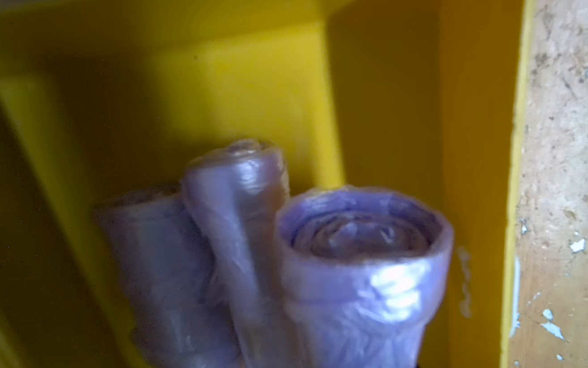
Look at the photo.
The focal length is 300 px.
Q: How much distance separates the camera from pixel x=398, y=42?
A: 110 millimeters
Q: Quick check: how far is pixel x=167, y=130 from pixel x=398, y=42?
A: 101 millimeters
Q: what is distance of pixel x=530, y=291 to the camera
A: 126 millimeters
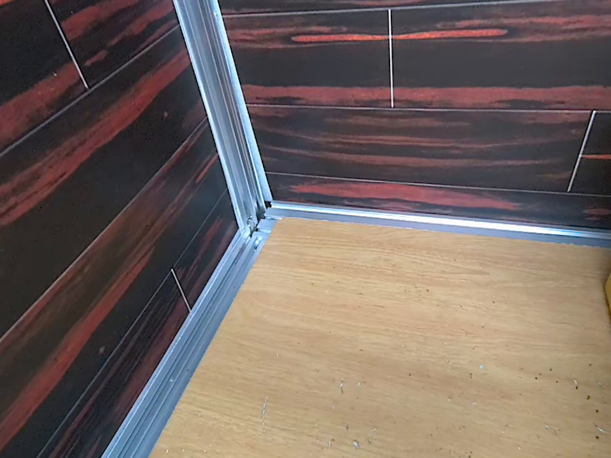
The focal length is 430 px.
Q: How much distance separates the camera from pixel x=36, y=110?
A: 365 millimeters
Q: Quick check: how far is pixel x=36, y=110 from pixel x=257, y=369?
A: 310 millimeters
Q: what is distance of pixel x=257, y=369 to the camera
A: 469 millimeters
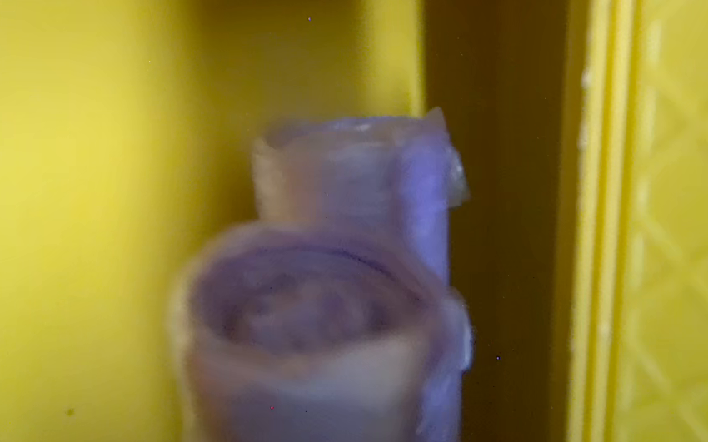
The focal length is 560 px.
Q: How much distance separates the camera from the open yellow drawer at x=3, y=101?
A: 85 millimeters
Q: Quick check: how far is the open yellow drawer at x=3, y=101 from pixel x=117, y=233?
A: 29 millimeters
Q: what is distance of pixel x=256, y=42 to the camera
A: 118 millimeters
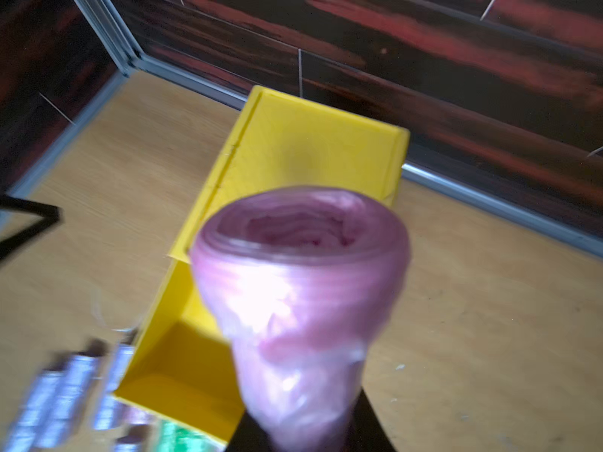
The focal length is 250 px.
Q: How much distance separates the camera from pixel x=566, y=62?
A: 283 millimeters
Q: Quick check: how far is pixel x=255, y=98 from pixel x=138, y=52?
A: 527 millimeters
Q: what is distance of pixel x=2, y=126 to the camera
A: 455 millimeters
